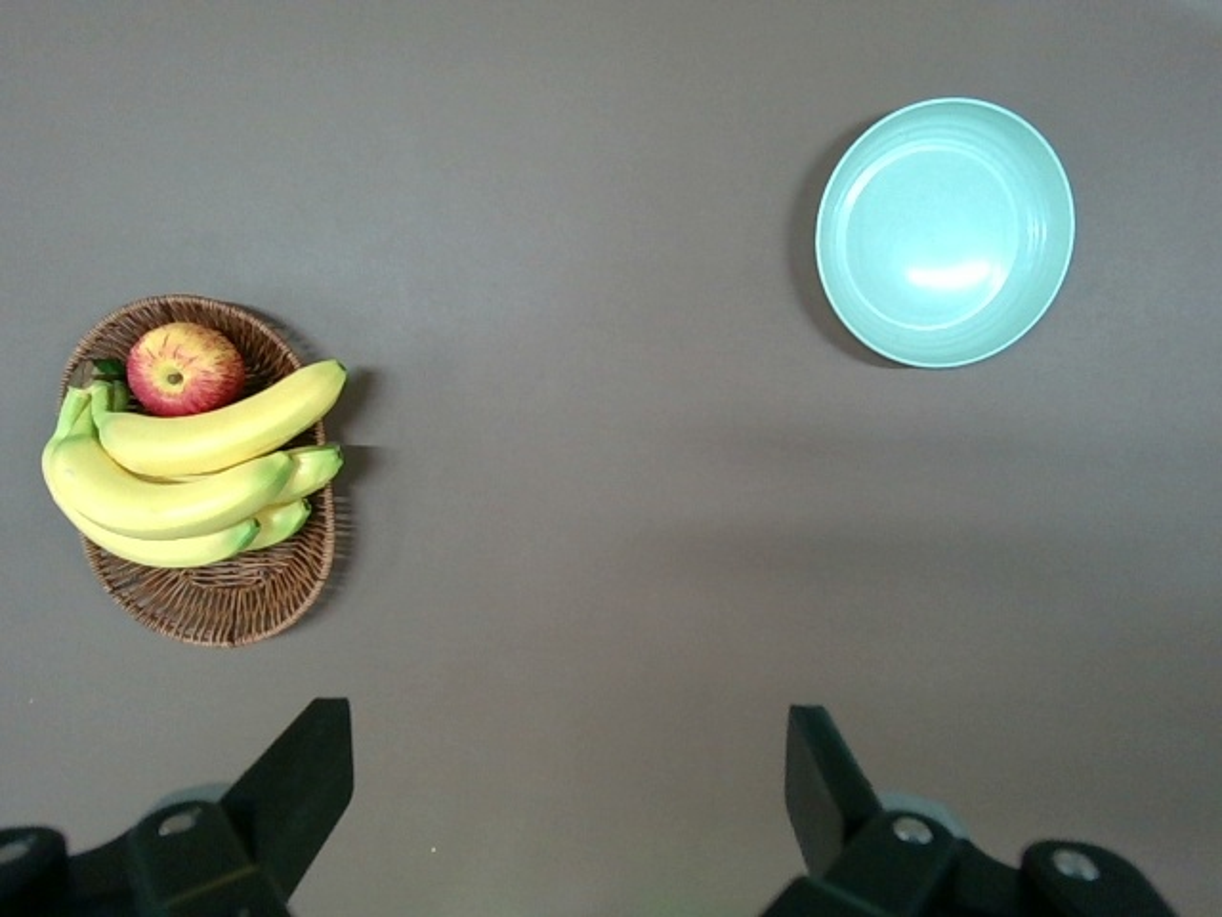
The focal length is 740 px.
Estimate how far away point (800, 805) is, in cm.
13.8
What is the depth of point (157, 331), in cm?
51.7
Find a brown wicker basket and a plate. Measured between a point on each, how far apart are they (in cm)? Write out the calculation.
Brown wicker basket: pixel (231, 602), depth ≈ 60.7 cm
Plate: pixel (944, 228), depth ≈ 57.7 cm
Difference across the image ≈ 64.8 cm
Depth difference = 60.7 − 57.7 = 3.0 cm
Distance = √(difference across the image² + depth difference²) = √(64.8² + 3.0²) = 64.9 cm
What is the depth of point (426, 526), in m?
0.615
